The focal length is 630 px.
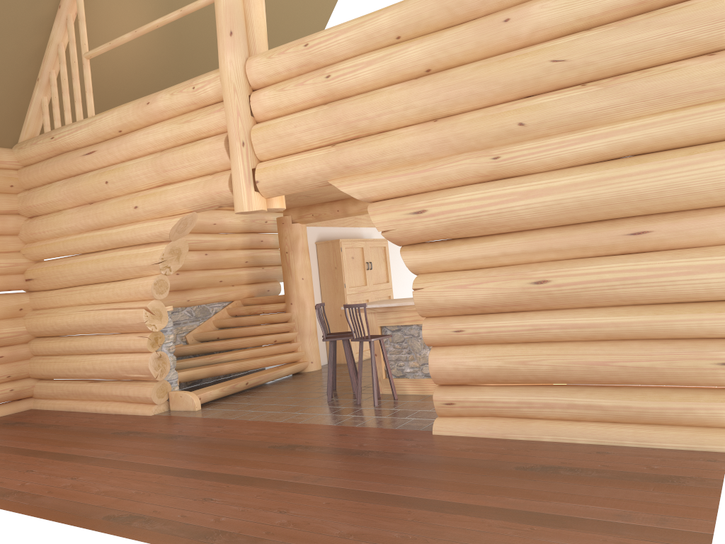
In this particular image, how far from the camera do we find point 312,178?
7207mm

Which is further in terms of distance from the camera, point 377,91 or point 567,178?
point 377,91

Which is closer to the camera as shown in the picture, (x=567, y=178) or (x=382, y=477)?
(x=382, y=477)

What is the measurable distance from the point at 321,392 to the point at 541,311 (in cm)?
437

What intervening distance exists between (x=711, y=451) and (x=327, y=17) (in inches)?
481

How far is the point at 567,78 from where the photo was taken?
222 inches

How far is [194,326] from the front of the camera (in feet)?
37.2

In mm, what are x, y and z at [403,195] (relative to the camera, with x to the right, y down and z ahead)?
(433, -817, 6678)

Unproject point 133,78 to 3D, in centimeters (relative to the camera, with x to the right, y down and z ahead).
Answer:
(-421, -354, 1154)

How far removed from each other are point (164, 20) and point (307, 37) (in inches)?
104

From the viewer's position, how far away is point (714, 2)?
4.95 meters

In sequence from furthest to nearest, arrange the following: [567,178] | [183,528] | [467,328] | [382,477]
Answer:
[467,328], [567,178], [382,477], [183,528]

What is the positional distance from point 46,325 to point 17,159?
9.49 feet

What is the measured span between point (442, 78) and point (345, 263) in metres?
6.25

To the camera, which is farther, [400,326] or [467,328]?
[400,326]

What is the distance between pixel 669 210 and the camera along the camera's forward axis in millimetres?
5272

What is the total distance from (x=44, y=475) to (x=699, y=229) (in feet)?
21.4

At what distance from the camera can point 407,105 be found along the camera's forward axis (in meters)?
6.46

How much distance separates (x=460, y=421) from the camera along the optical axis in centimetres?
629

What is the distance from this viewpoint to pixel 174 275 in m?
10.9

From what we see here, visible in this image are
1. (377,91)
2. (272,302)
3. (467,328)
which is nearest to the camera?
(467,328)

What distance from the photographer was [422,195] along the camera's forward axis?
6.48 metres

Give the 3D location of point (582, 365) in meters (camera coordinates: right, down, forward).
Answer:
(1.95, 0.83, 5.57)
